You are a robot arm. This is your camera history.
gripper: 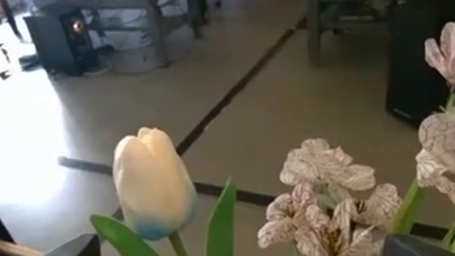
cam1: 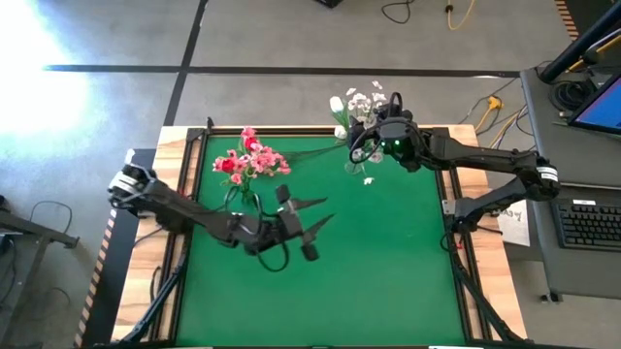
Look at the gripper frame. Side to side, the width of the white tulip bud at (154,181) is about 1.2 inches.
